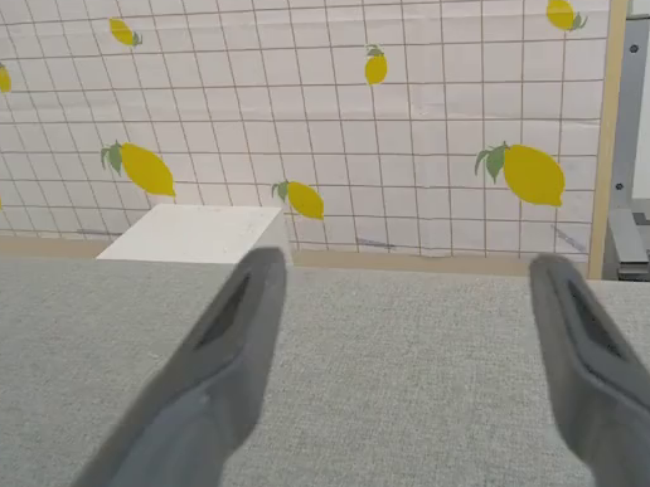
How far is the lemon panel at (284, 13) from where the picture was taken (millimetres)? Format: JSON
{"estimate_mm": 791}
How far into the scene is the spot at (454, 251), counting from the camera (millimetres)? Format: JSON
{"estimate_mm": 897}
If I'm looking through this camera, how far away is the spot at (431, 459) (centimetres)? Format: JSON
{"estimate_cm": 24.1}
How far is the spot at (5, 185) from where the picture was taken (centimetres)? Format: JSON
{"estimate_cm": 110.0}
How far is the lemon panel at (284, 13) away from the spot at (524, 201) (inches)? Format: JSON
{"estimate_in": 15.9}
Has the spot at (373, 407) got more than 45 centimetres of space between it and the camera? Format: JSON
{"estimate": false}
